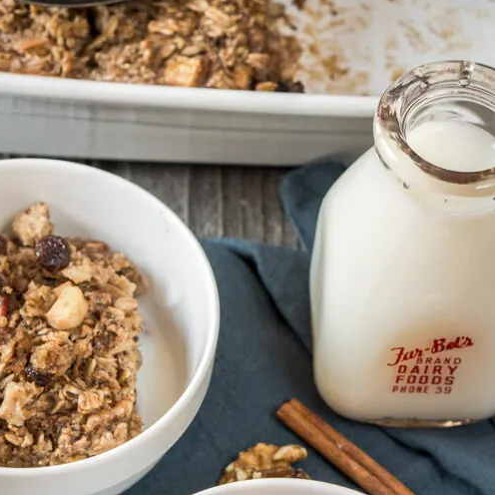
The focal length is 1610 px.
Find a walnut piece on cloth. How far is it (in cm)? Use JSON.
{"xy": [265, 463], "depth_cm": 57.1}
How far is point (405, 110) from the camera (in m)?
0.49
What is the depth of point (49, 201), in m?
0.57
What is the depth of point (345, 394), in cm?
56.8
